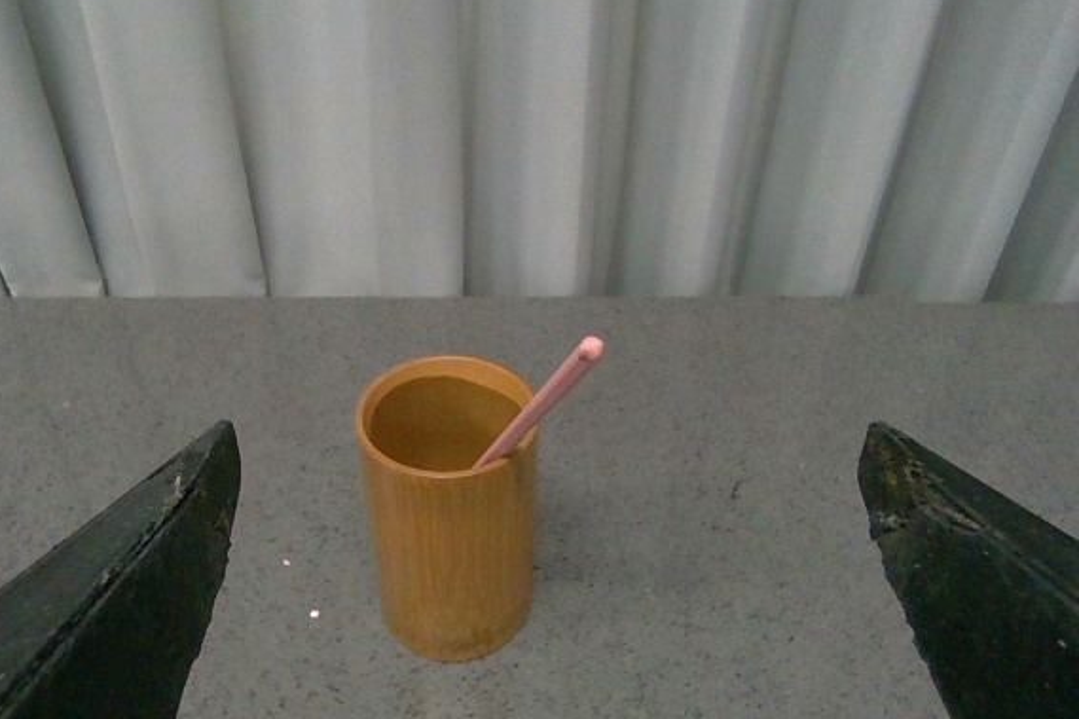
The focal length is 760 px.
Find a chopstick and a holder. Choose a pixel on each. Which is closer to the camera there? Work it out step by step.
Chopstick: at (539, 403), depth ~ 27.5 cm
Holder: at (450, 520), depth ~ 32.1 cm
Comparison: 27.5 < 32.1
Closer: chopstick
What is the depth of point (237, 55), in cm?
58.6
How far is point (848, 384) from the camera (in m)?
0.560
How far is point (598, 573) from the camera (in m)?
0.417
